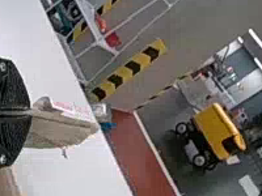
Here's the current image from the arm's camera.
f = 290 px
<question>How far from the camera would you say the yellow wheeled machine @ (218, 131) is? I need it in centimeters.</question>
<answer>around 390 centimeters</answer>
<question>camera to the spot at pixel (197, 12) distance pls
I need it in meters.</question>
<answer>around 2.15 meters</answer>
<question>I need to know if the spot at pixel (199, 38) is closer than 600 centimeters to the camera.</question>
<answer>yep</answer>
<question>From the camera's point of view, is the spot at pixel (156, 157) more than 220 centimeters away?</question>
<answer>yep</answer>
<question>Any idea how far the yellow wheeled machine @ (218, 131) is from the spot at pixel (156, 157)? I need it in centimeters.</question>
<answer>around 126 centimeters</answer>
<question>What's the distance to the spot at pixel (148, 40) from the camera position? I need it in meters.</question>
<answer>around 2.31 meters</answer>
